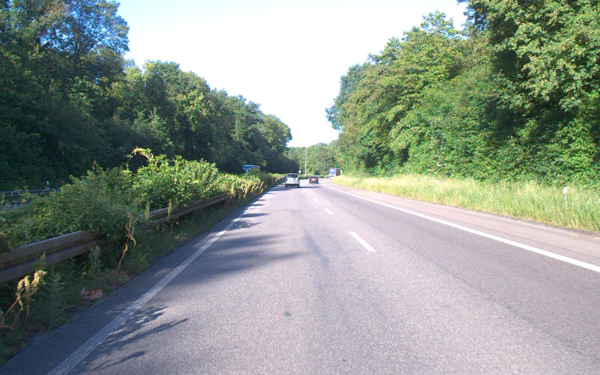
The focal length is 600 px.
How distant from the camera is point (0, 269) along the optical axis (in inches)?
231

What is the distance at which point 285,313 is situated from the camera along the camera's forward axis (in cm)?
664

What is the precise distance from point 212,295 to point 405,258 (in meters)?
4.62

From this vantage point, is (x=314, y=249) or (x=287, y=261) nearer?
(x=287, y=261)

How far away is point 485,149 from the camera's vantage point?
36400 mm

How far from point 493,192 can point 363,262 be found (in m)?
17.1

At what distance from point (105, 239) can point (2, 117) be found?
140 ft

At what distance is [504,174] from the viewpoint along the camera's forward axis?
3350cm

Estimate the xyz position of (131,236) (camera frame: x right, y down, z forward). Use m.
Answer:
(-2.78, 0.77, 9.90)

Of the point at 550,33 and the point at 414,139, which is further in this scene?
the point at 414,139

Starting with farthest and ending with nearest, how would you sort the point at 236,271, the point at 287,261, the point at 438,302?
the point at 287,261 > the point at 236,271 > the point at 438,302

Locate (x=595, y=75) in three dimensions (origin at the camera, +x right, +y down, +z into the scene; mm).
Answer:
(12870, -4656, 25756)

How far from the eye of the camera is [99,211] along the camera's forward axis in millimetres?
8427

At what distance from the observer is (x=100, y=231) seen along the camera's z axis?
8527 millimetres

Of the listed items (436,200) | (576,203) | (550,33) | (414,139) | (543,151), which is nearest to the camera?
(576,203)

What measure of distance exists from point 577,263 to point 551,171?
61.0 feet

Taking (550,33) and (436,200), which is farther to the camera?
(436,200)

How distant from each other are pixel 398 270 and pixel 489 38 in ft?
64.1

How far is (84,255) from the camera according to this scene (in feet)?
27.8

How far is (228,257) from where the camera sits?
1118 cm

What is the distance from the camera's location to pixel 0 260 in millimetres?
5724

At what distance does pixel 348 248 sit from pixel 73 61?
76238 mm

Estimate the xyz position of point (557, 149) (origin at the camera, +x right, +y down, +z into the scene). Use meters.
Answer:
(11.73, -1.65, 27.01)
